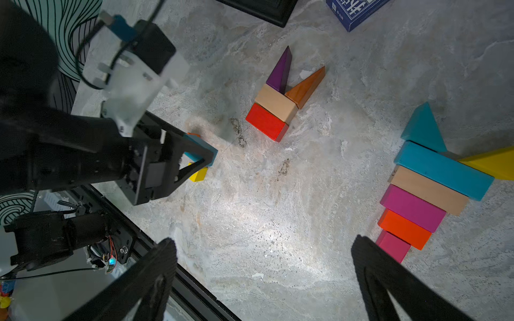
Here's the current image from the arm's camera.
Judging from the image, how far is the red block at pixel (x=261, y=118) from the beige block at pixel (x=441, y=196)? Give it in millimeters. roughly 244 mm
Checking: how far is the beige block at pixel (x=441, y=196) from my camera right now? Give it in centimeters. roughly 21.5 cm
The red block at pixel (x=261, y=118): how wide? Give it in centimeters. roughly 2.9 cm
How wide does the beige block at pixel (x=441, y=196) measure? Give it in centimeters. roughly 2.4 cm
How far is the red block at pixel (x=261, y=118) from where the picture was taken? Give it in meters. roughly 0.276 m
